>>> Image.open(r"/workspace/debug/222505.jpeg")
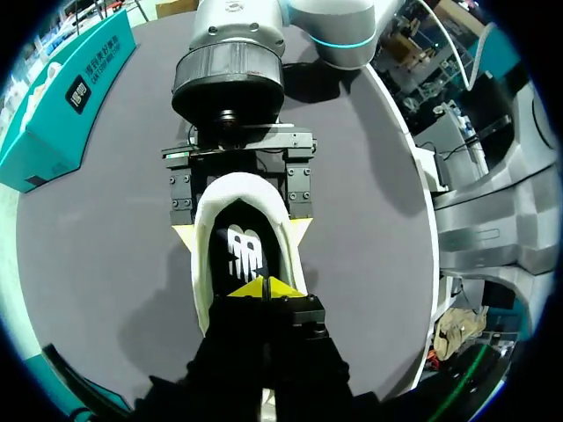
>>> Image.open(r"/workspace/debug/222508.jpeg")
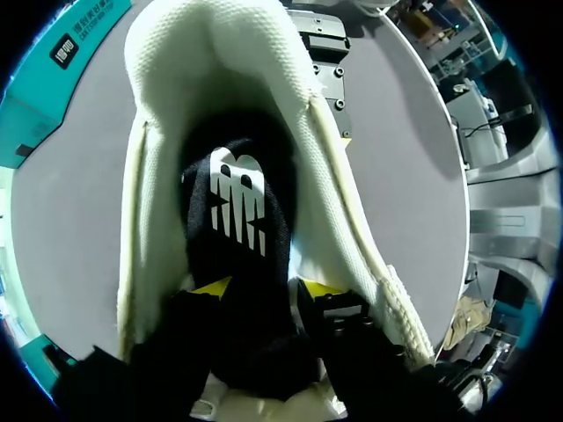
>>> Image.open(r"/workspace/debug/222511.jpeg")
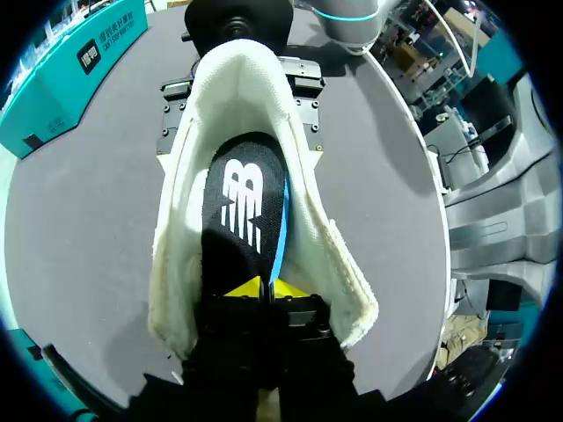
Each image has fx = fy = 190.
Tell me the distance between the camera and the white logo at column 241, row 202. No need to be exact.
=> Approx. 4 inches.
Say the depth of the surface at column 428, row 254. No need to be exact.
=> Approx. 8 inches.
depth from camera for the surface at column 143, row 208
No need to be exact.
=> Approx. 6 inches.
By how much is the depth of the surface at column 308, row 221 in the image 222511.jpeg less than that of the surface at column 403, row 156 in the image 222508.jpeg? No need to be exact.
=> 3 inches.
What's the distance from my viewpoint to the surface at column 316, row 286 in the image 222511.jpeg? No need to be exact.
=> Approx. 3 inches.
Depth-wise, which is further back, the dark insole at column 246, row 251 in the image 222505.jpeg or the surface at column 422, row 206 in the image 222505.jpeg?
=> The surface at column 422, row 206 in the image 222505.jpeg.
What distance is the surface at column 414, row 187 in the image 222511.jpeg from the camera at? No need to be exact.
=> Approx. 9 inches.
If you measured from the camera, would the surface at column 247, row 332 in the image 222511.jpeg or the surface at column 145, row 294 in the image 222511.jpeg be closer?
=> The surface at column 247, row 332 in the image 222511.jpeg.
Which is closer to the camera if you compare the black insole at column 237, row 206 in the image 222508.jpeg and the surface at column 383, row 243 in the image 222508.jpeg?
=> The black insole at column 237, row 206 in the image 222508.jpeg.
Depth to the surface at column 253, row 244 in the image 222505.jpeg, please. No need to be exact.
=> Approx. 6 inches.
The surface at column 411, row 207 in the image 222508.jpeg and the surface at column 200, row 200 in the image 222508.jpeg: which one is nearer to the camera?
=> The surface at column 200, row 200 in the image 222508.jpeg.
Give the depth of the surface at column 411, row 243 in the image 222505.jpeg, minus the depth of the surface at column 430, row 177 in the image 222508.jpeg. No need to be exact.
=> 3 inches.
